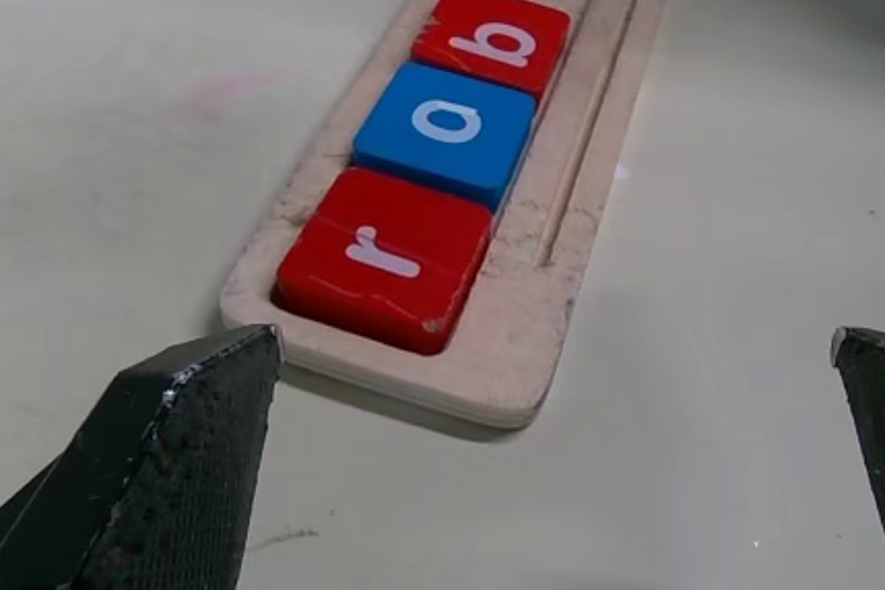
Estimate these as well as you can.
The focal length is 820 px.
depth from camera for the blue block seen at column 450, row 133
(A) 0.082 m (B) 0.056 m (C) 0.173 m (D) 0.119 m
C
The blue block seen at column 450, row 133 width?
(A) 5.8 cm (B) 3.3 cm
B
